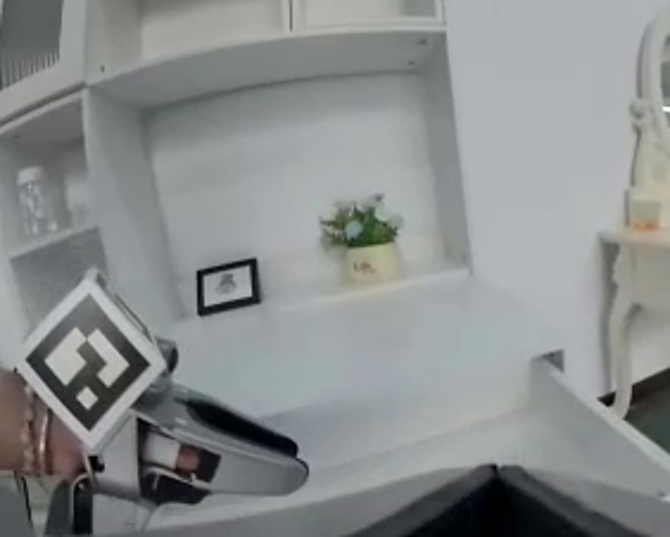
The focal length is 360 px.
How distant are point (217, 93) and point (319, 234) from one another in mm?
420

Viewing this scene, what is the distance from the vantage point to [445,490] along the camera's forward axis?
0.275 feet

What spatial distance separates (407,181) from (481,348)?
0.60 m

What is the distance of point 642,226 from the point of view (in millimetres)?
805

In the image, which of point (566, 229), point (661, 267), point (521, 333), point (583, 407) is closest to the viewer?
point (583, 407)

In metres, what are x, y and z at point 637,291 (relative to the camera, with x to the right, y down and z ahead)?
(0.872, 0.061, 0.789)

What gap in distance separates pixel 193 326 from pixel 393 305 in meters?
0.46

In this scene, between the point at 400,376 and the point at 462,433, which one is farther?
the point at 462,433

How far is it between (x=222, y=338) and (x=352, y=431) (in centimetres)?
34.8

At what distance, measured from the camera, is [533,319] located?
42.9 cm

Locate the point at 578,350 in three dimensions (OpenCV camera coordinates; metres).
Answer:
(0.800, 0.287, 0.993)

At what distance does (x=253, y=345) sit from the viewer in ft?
2.02

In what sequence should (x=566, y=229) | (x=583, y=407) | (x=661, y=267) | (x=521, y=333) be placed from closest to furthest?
(x=583, y=407)
(x=521, y=333)
(x=661, y=267)
(x=566, y=229)

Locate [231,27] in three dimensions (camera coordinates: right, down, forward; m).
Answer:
(-0.292, -0.569, 0.854)

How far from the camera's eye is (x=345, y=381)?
412 mm

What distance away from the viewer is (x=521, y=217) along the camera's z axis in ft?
2.97

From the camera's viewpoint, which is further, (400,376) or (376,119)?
(376,119)

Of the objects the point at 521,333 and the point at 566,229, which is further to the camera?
the point at 566,229

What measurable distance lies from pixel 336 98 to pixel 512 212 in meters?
0.55

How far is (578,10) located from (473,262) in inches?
34.83

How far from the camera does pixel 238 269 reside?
0.93 m

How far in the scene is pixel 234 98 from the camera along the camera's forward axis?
888mm

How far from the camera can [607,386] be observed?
102.5cm
